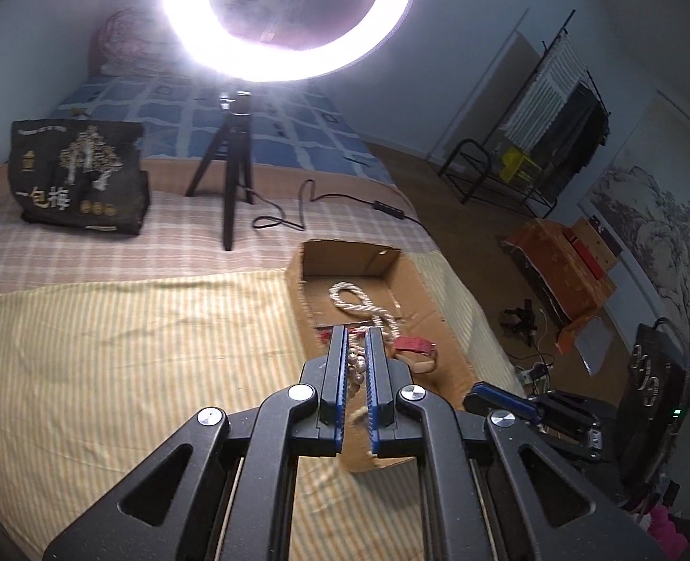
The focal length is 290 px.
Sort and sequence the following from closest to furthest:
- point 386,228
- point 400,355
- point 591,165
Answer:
point 400,355
point 386,228
point 591,165

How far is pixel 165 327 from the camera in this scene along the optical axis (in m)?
0.260

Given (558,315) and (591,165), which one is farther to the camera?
(591,165)

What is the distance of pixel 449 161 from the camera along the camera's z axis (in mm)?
1831

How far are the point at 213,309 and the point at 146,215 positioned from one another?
18.1 cm

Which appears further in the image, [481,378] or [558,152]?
[558,152]

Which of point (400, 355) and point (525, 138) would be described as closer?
point (400, 355)

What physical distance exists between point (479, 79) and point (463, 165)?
0.774m

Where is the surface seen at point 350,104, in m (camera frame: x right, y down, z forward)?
(0.029, -1.052, 1.530)

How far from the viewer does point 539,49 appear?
4.366 ft

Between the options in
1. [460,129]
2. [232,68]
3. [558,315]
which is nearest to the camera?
[232,68]

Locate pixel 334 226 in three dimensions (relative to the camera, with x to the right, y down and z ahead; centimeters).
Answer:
(-1.7, -9.1, 48.6)

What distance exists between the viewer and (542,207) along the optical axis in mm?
2636

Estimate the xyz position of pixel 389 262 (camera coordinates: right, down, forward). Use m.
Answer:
(0.065, -0.026, 0.420)

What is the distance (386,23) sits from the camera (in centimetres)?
23.0

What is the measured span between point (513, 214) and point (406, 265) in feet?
7.654

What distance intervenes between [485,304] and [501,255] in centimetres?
56.6

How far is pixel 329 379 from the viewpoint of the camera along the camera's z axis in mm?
92

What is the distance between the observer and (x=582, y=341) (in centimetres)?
135.1

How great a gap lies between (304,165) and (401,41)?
4.359ft

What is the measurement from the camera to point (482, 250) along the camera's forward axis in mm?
1470

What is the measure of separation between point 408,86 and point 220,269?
5.778 feet

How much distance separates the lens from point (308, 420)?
0.250ft
